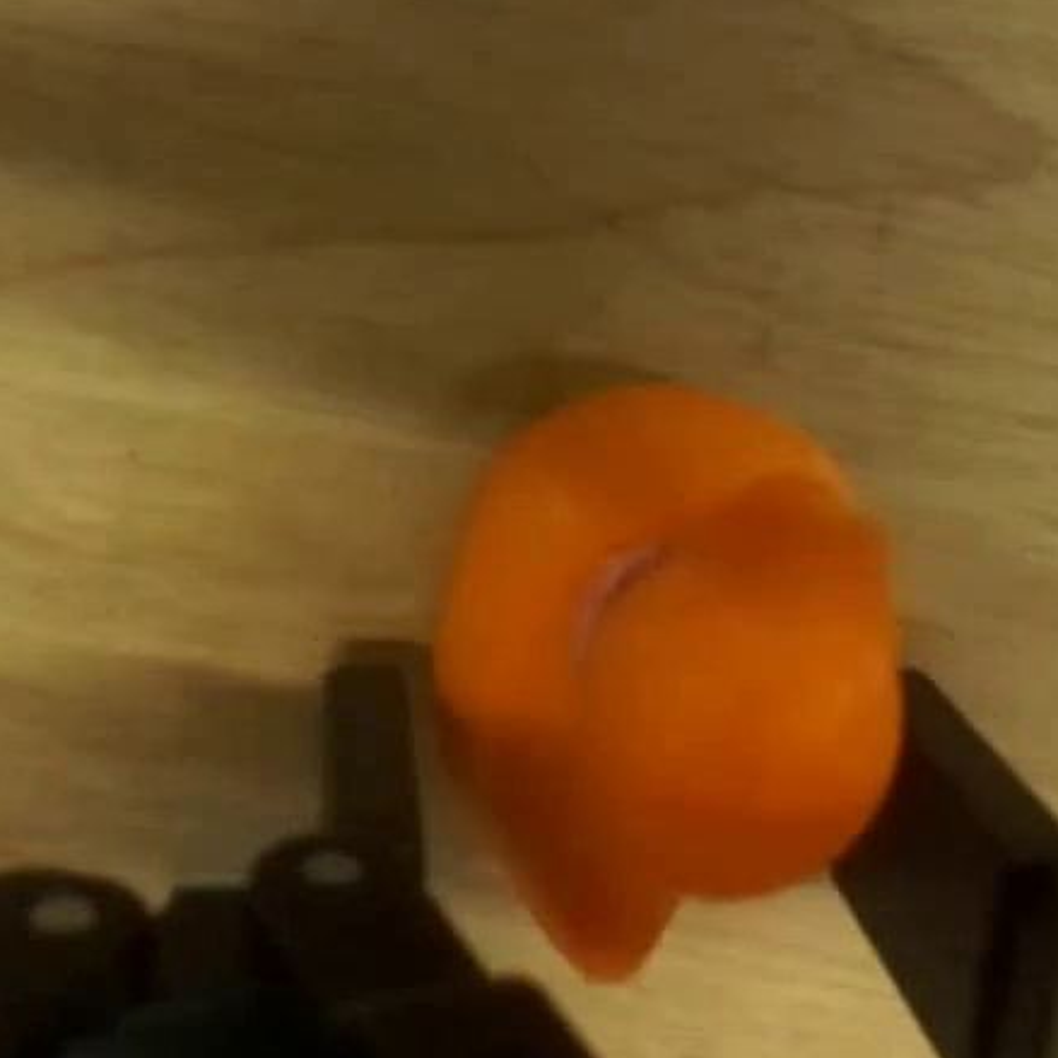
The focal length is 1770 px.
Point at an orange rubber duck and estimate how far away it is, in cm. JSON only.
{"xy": [668, 622], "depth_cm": 13.6}
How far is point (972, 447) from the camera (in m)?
0.167
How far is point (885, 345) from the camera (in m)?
0.164
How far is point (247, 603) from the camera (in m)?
0.173
